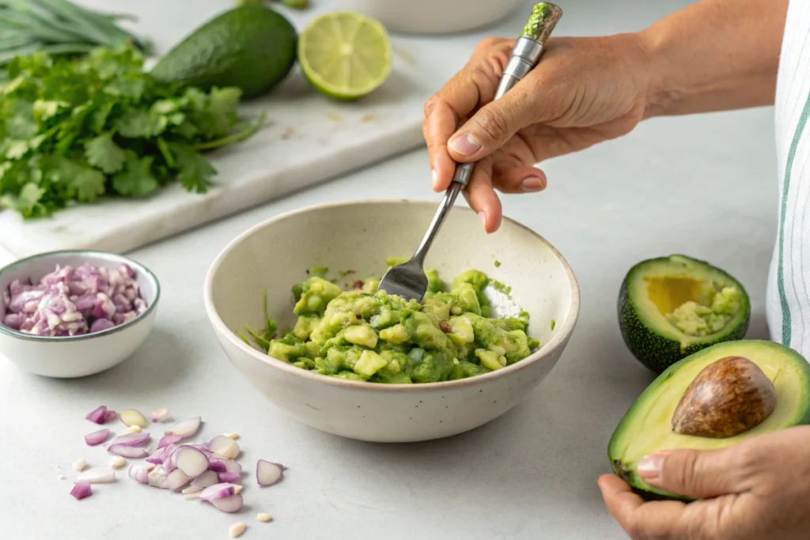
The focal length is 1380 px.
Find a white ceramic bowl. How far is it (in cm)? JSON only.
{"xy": [367, 256], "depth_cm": 69.0}
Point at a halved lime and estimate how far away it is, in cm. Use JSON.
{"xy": [345, 54], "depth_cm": 92.7}
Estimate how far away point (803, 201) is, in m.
0.59
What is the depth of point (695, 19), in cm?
71.4
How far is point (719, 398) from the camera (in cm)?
51.4
